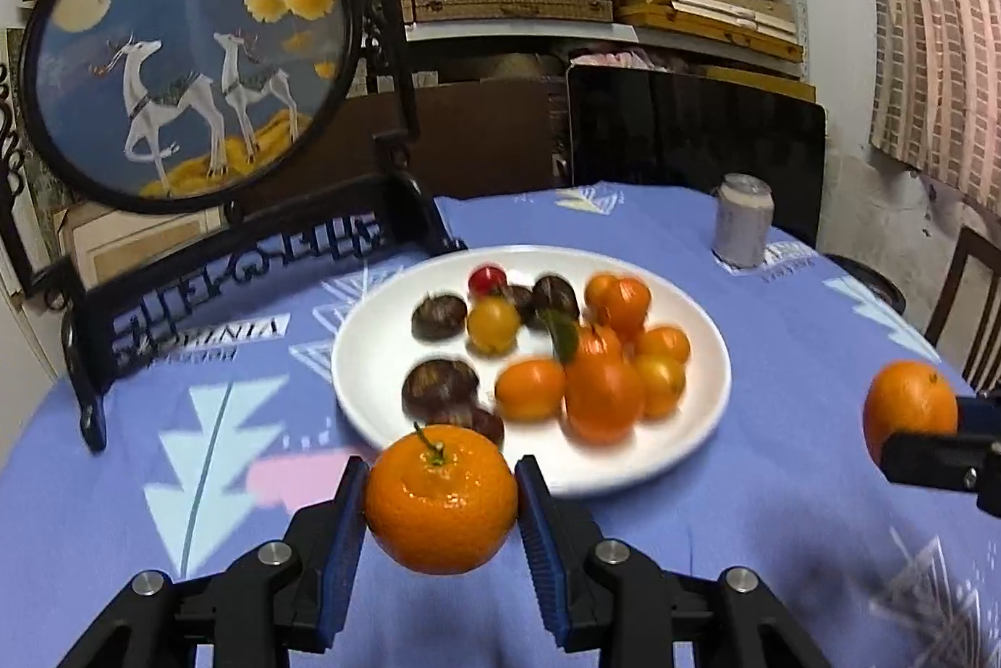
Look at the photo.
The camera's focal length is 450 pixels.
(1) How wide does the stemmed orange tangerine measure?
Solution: 3.8 centimetres
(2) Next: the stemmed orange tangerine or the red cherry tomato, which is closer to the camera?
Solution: The stemmed orange tangerine
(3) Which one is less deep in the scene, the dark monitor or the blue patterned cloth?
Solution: The blue patterned cloth
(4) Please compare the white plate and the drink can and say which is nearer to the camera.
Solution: The white plate
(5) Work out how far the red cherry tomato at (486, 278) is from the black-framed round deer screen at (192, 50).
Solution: 31.6 centimetres
